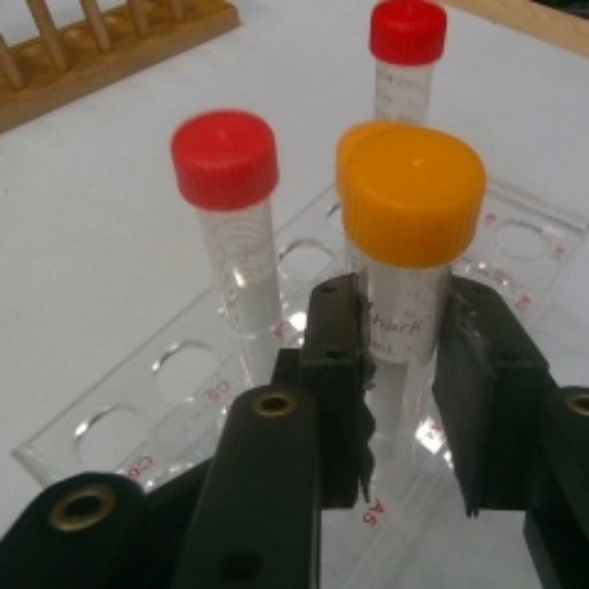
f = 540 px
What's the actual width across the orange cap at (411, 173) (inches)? 0.7 inches.
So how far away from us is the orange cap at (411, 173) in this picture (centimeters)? 6.4 centimeters.
